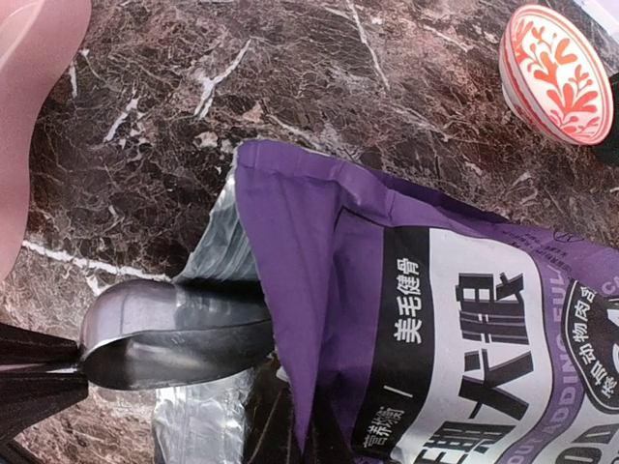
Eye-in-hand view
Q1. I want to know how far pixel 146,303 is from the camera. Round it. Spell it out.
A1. Five inches.

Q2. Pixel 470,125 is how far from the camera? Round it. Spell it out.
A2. Nine inches.

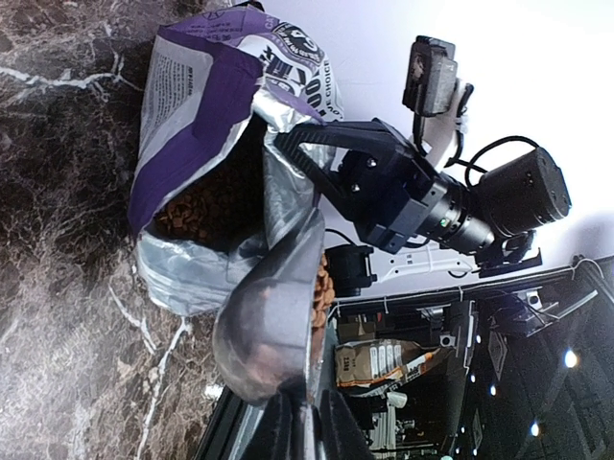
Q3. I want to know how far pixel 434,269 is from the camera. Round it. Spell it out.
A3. Twenty inches.

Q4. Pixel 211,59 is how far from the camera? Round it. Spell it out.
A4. Seven inches.

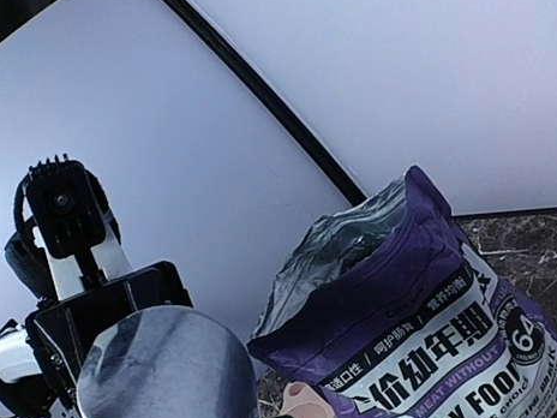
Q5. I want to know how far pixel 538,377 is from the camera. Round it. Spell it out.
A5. Eleven inches.

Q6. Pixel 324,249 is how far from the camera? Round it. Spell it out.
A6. Fifteen inches.

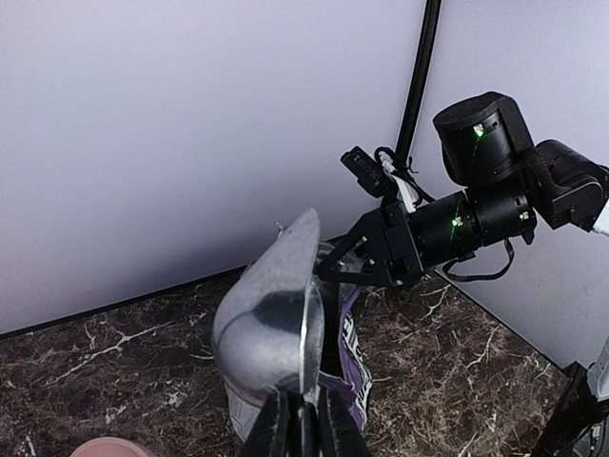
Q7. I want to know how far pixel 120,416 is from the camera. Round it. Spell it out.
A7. Sixteen inches.

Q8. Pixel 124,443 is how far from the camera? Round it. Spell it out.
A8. Thirteen inches.

